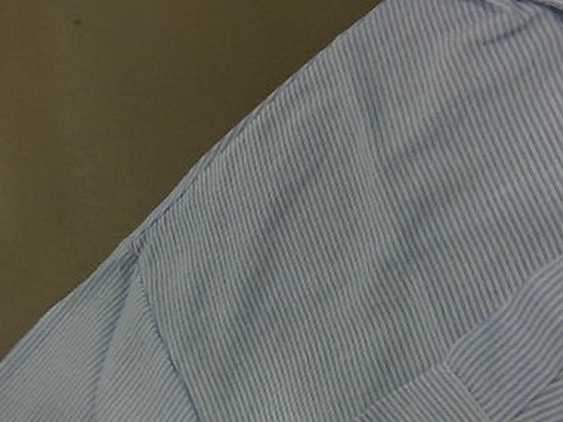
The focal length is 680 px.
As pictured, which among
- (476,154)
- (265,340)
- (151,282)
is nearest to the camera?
(476,154)

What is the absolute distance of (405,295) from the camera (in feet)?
0.869

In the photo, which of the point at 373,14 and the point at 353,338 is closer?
the point at 353,338

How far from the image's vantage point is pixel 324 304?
279 millimetres

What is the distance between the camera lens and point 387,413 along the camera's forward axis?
0.841ft

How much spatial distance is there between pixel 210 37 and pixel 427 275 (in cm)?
15.4

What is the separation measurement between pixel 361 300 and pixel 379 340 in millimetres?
17

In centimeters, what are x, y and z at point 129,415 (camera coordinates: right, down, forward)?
(-6.9, 9.3, 30.4)

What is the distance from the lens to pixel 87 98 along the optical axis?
13.89 inches

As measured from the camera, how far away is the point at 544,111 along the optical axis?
10.19 inches

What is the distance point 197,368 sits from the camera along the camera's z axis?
293mm

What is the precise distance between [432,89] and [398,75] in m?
0.016

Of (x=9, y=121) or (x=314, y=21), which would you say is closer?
(x=314, y=21)

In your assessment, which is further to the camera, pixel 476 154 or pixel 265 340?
pixel 265 340

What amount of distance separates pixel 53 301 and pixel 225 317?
0.331ft

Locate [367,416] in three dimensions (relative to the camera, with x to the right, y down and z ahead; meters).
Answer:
(0.033, 0.079, 0.257)

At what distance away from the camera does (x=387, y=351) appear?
0.264 m

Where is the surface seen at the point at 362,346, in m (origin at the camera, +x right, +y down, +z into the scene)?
(0.032, 0.054, 0.268)

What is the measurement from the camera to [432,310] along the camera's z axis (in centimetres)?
26.0

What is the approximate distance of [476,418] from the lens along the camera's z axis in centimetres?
24.2

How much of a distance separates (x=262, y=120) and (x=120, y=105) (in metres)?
0.082

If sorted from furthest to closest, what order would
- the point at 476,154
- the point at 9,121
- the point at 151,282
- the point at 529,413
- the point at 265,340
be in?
the point at 9,121 → the point at 151,282 → the point at 265,340 → the point at 476,154 → the point at 529,413

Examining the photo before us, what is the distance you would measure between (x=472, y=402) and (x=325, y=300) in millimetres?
70
